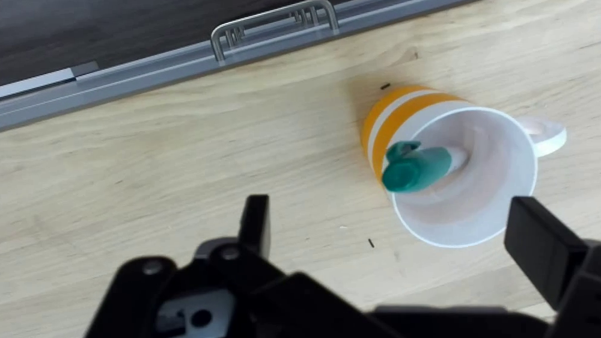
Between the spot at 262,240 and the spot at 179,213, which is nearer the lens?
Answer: The spot at 262,240
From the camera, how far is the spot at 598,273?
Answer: About 4.1 inches
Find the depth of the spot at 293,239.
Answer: About 12.1 inches
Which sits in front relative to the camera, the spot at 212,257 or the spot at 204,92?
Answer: The spot at 212,257
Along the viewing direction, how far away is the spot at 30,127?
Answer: About 10.5 inches
